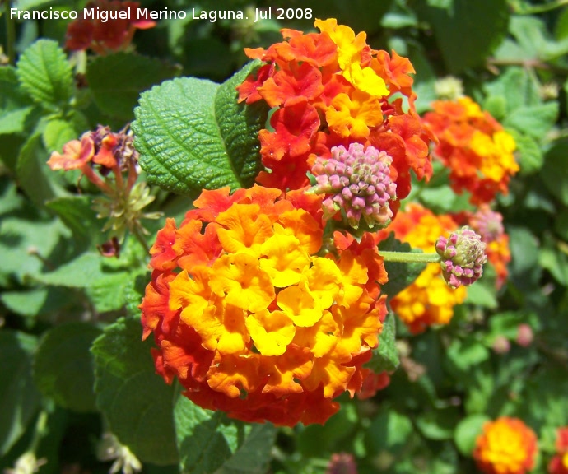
At what distance from the camera does the pink flower bud cluster seen at <356, 184> appear? A rough figure will do.
Answer:
I'd estimate 126 mm.
At what distance from the camera does the green leaf seen at <134, 392> appear? A rough figure will do.
Answer:
I'd estimate 160 mm.
At what distance from the camera does the point at <296, 240> appear? A rough figure will do.
Answer:
I'd estimate 126 mm.
